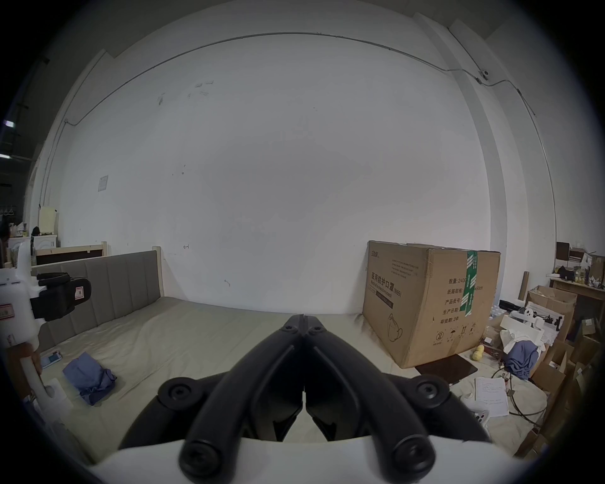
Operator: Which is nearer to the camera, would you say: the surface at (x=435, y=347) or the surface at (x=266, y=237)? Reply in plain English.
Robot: It's the surface at (x=435, y=347).
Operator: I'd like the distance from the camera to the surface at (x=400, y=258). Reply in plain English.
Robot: I'd say 28.1 inches.
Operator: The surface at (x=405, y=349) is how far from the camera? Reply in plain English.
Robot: It's roughly 21.9 inches from the lens.
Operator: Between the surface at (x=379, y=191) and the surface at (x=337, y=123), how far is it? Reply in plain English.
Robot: Roughly 22.6 inches.
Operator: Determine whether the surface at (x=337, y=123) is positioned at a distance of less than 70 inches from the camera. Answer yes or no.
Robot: Yes
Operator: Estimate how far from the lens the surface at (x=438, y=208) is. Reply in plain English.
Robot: 43.4 inches from the camera.
